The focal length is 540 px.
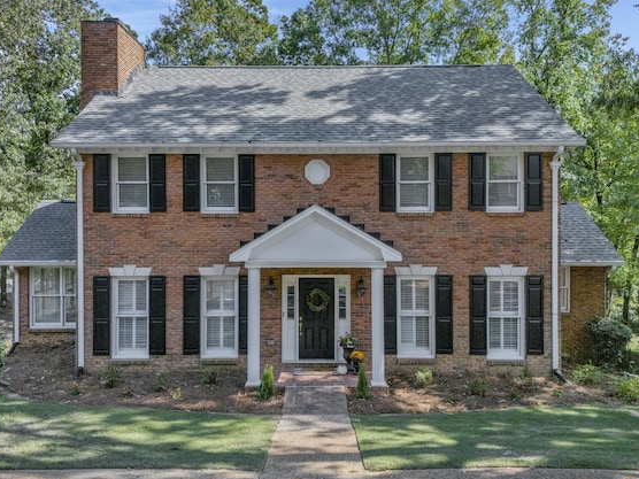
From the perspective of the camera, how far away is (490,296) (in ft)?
45.5

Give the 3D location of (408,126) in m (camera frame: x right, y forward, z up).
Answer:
(2.31, 13.96, 2.92)

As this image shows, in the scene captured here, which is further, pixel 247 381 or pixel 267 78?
pixel 267 78

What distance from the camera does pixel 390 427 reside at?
32.6 feet

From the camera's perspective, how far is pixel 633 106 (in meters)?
12.6

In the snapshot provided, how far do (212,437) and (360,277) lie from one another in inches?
230

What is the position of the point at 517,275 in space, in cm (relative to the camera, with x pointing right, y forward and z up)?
(502, 1371, -90)

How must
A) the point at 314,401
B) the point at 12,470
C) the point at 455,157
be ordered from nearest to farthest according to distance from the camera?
the point at 12,470 → the point at 314,401 → the point at 455,157

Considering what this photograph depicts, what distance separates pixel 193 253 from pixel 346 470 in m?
7.54

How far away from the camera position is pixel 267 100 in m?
15.6

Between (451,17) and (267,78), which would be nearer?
(267,78)

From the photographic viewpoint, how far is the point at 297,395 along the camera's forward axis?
39.2 ft

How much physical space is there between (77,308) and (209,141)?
543 cm

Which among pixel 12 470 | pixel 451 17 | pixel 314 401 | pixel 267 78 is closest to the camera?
pixel 12 470

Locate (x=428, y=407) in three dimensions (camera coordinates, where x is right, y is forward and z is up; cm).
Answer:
(232, 1164, -359)

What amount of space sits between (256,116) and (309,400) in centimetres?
753

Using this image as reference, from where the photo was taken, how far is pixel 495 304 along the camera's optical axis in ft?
45.6

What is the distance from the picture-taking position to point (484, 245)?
13733mm

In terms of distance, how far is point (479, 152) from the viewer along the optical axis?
13.6 metres

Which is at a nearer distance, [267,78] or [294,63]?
[267,78]

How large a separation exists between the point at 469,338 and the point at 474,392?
1732 millimetres

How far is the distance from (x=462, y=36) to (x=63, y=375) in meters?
25.5

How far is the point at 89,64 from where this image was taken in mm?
15397
